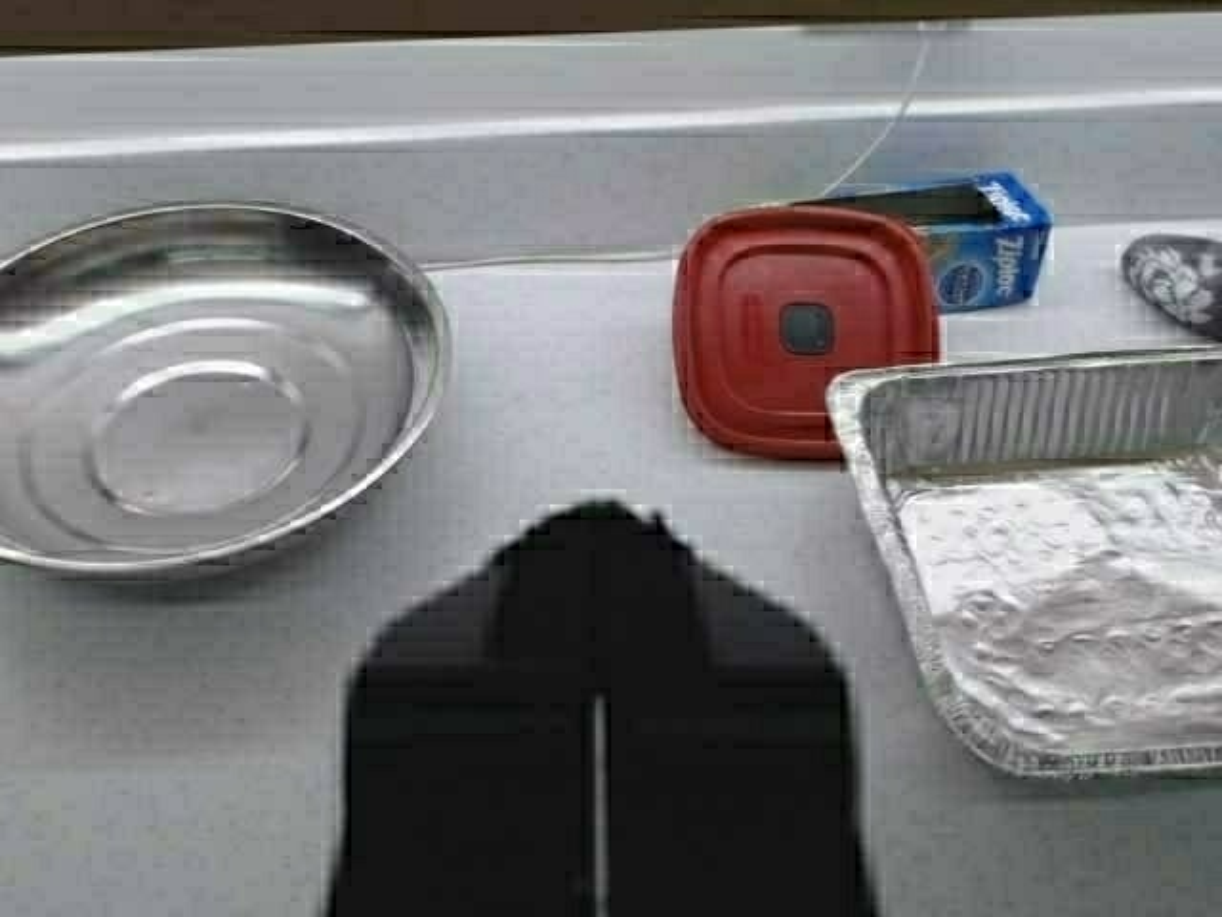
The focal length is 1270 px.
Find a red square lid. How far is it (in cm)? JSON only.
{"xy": [795, 297], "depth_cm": 66.7}
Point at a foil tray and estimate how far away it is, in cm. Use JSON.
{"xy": [1041, 495], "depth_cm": 63.3}
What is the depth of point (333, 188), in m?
0.70
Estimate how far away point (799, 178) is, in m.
0.74
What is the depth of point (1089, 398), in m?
0.63
